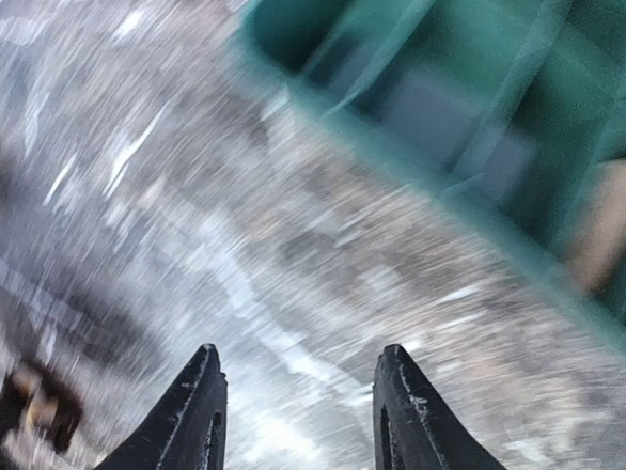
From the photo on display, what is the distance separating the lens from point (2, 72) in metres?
0.266

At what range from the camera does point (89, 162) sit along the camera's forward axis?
0.807ft

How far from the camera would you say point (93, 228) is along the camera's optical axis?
0.244 metres

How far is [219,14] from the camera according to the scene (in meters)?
0.235

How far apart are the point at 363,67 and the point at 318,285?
142 millimetres

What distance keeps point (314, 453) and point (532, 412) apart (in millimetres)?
156

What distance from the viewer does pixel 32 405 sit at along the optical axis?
215 mm

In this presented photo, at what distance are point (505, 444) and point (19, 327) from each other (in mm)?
416

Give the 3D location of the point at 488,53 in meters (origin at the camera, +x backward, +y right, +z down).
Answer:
(-0.206, 0.118, -0.120)

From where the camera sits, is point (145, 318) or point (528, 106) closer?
point (528, 106)

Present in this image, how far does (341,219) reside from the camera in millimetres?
222

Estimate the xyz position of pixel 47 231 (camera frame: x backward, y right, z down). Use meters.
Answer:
(-0.251, -0.222, -0.003)

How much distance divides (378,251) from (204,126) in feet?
0.464

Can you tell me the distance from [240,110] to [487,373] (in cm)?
23.8

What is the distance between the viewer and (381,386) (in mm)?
79

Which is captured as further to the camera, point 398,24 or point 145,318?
point 145,318

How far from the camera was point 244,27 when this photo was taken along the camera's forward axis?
14.8cm

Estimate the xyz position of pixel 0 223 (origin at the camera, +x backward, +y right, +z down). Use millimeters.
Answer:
(-260, -297, -11)

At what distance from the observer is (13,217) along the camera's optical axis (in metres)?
0.257

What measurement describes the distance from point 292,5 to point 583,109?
0.206m

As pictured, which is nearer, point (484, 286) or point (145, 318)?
point (484, 286)
